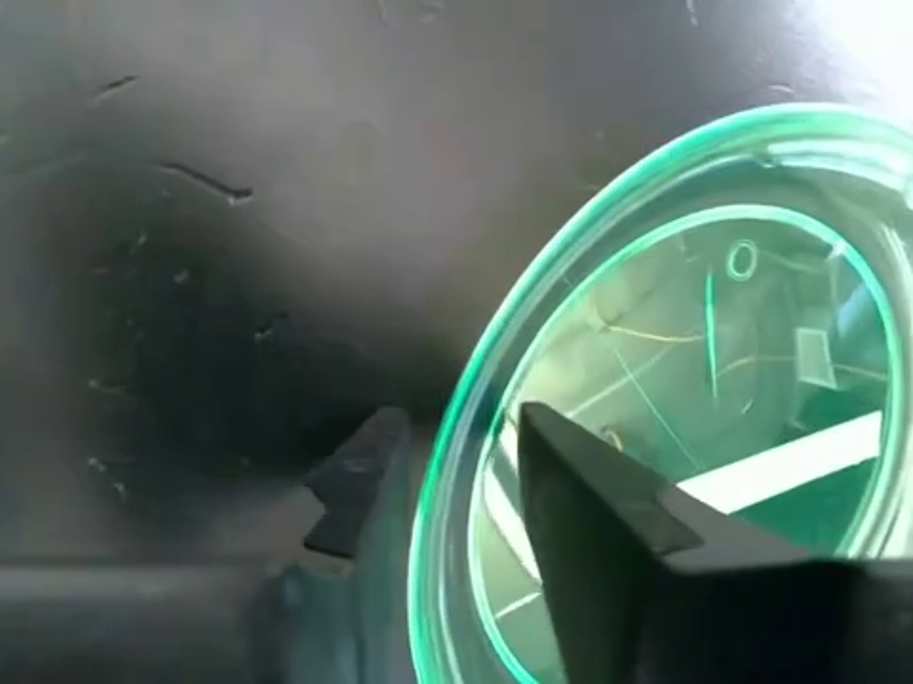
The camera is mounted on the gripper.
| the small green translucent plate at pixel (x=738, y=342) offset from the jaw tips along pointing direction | 0.8in |
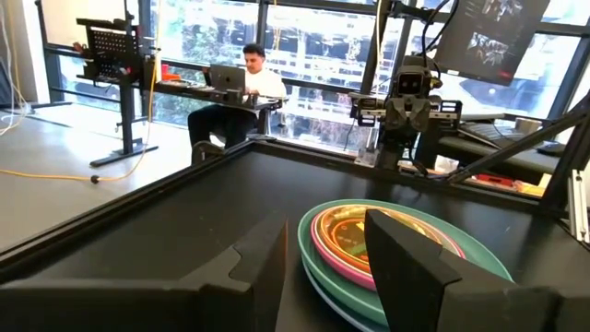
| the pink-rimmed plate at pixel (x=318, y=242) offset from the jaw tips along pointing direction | 8.6in |
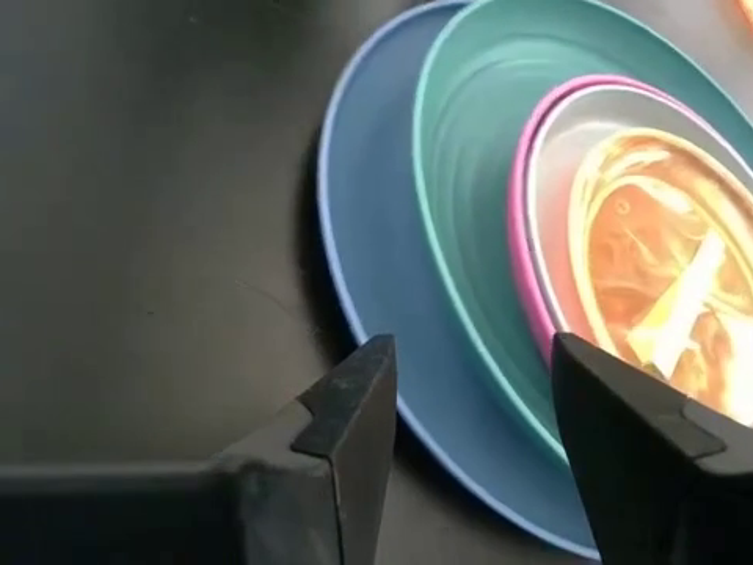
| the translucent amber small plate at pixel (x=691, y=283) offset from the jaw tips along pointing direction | 4.4in |
